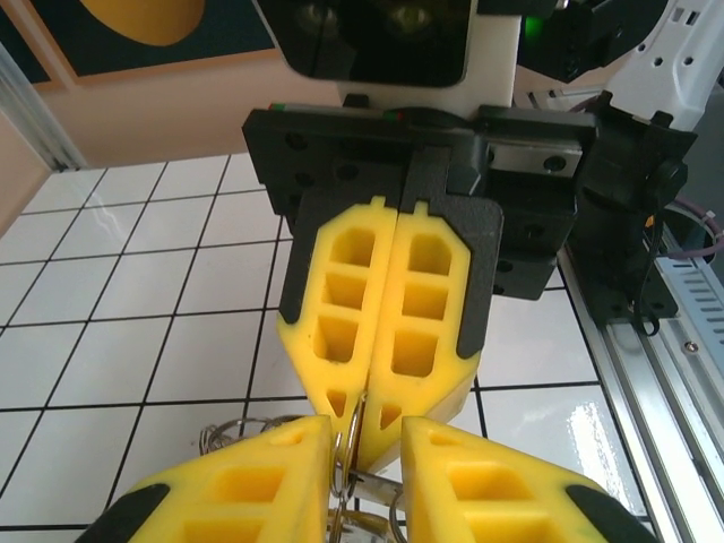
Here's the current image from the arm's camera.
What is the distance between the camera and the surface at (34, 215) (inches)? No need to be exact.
Approximately 25 inches.

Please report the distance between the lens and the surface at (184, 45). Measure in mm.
633 millimeters, roughly.

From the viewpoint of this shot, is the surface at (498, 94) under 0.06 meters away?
Nope

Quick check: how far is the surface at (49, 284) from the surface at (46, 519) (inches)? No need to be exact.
I'd say 11 inches.

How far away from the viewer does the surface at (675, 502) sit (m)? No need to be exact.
The surface at (675, 502) sits about 0.30 meters away.

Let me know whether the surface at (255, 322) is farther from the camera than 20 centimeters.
Yep

